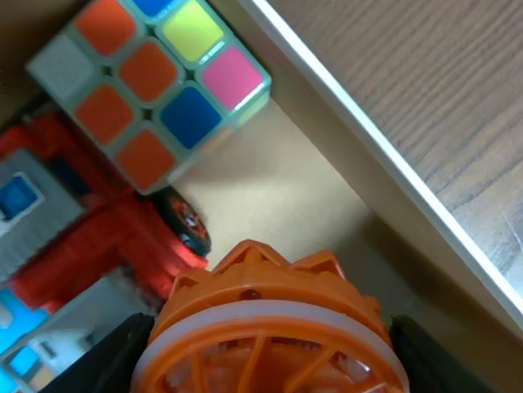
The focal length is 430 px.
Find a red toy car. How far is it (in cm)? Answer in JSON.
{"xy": [42, 250], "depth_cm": 12.5}
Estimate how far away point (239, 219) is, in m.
0.195
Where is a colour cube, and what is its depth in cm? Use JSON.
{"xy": [147, 68], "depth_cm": 13.3}
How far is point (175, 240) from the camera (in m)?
0.152
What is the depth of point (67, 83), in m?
0.133
